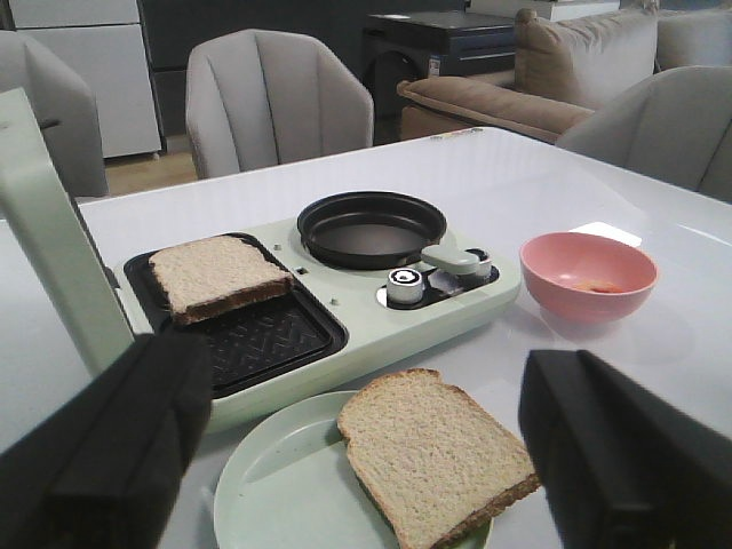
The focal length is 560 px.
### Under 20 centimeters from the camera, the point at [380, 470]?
no

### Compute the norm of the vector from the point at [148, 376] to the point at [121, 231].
about 73.3 centimeters

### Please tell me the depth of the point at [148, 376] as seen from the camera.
about 9.1 centimeters

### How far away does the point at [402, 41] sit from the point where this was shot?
about 226.9 centimeters

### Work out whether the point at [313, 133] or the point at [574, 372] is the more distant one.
the point at [313, 133]

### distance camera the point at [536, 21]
about 183.6 centimeters

